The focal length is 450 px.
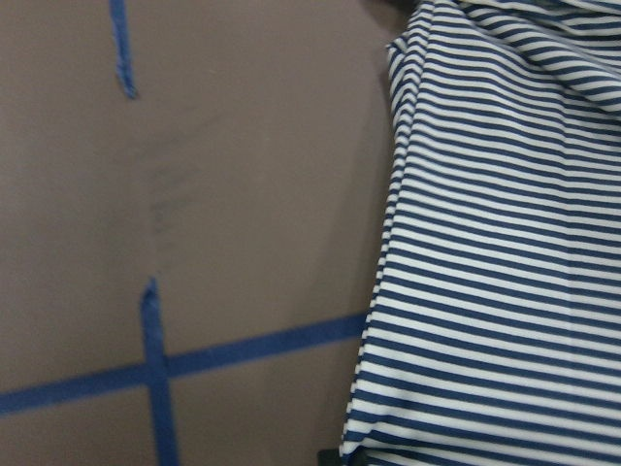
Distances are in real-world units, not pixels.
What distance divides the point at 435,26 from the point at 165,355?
234 millimetres

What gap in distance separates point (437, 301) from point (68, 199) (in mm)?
204

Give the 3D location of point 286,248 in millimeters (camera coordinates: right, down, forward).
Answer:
(-12, 6, 229)

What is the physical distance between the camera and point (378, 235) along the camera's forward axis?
229mm

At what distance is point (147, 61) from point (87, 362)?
17.9cm

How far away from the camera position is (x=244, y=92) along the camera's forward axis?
0.866 ft

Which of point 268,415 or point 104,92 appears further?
point 104,92

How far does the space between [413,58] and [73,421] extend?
0.254 m

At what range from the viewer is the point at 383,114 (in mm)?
250

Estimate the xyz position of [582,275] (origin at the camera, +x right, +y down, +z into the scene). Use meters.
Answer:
(0.131, 0.019, 0.217)

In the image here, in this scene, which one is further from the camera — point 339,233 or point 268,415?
point 339,233

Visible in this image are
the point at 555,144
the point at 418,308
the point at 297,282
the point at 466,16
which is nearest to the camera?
the point at 418,308

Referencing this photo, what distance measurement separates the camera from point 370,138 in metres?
0.246

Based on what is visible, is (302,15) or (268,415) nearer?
(268,415)

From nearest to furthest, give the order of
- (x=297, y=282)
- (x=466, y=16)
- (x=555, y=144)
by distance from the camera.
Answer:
1. (x=297, y=282)
2. (x=555, y=144)
3. (x=466, y=16)

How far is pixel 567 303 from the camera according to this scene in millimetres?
212

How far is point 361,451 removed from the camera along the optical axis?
18.2 cm

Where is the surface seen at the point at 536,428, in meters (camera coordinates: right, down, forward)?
(0.094, 0.080, 0.187)

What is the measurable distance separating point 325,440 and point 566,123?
210 millimetres

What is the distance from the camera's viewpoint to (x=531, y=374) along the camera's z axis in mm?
196

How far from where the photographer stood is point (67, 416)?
21.2 cm

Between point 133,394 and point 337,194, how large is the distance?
0.455 feet

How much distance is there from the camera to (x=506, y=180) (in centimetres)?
23.6
